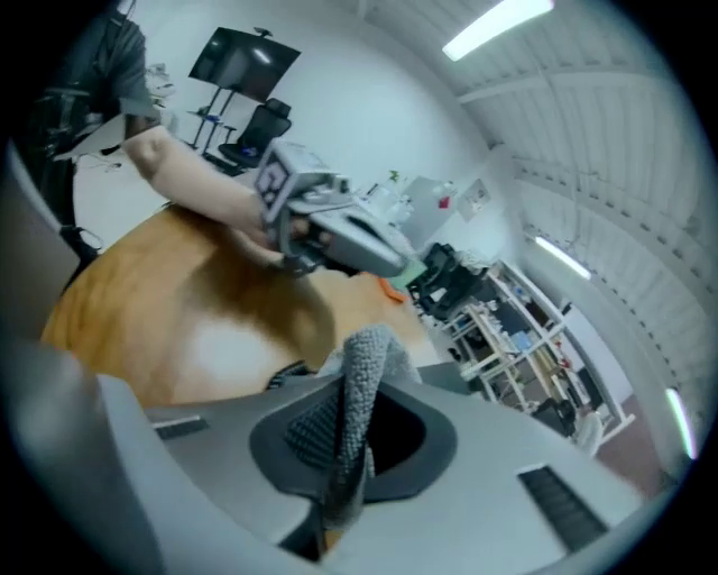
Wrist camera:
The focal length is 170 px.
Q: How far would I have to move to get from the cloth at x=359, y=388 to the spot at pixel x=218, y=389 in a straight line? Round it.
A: 11 cm
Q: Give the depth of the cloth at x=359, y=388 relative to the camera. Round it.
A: 8 cm
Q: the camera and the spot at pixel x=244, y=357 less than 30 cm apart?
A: yes
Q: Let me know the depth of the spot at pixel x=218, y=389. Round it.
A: 9 cm
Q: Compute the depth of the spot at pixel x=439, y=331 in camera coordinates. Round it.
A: 292 cm
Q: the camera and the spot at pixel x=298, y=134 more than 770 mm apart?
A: yes
